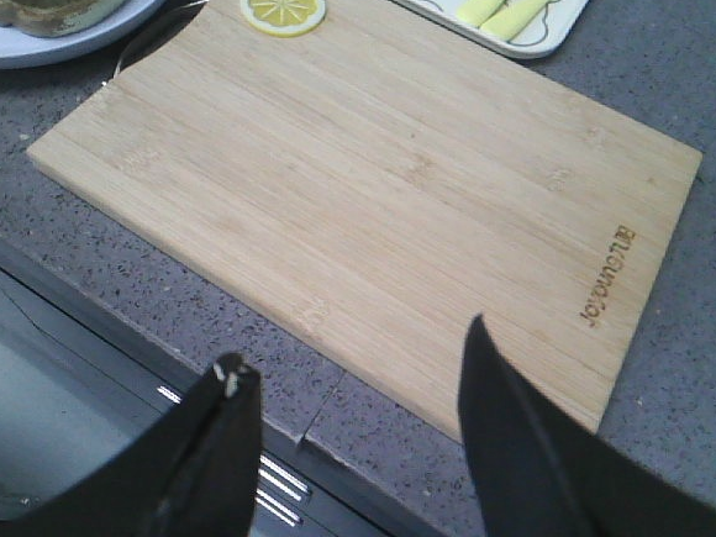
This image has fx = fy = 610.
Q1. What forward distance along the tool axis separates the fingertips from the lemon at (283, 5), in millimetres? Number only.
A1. 340

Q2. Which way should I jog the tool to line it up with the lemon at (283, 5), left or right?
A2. left

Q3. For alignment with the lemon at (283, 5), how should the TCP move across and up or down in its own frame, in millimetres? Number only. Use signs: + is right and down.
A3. (-47, -66)

